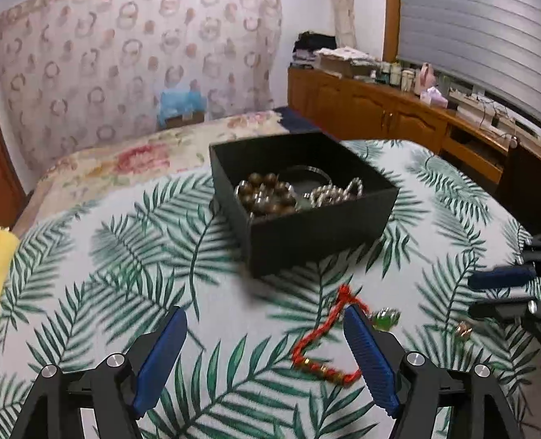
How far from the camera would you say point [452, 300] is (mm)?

166 mm, roughly.

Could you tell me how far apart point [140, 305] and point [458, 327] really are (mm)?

Best guess: 247 mm.

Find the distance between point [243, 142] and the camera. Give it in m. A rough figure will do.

0.25 m.

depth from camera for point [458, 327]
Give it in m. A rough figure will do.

Approximately 0.15 m.

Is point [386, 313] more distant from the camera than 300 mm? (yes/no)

No.

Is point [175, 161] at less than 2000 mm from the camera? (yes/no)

Yes.

